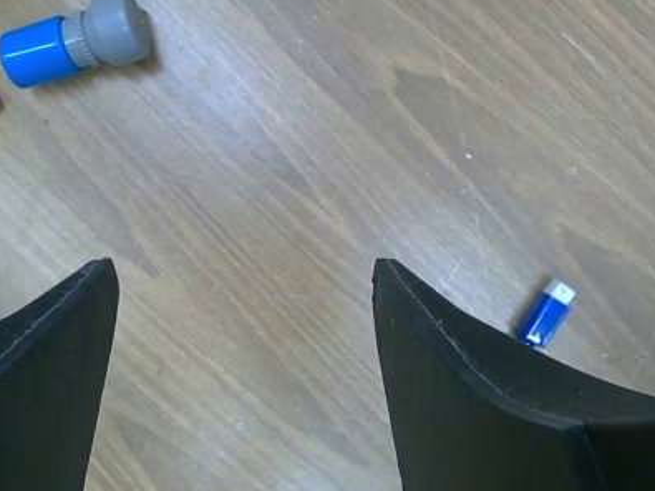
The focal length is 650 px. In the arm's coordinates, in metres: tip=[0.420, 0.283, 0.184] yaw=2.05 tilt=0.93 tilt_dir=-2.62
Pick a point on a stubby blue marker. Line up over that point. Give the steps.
Stubby blue marker: pixel (73, 42)
Spot straight below the gripper: (275, 248)
Gap right in the picture ≈ -0.088 m
Gap up in the picture ≈ 0.094 m
Picture right, in the arm's axes = (cos(yaw), sin(yaw)) = (cos(2.05), sin(2.05)) = (-0.461, 0.887)
Picture up, in the arm's axes = (-sin(yaw), cos(yaw)) = (-0.887, -0.461)
Move = gap right × picture right + gap up × picture up = -0.088 × (-0.461, 0.887) + 0.094 × (-0.887, -0.461) = (-0.043, -0.121) m
Target = tip + move = (0.420, 0.283) + (-0.043, -0.121) = (0.377, 0.162) m
Length of the move = √((-0.043)² + (-0.121)²) = 0.128 m
Lined up before moving (within 0.02 m)? 0.128 ≥ 0.02, so no
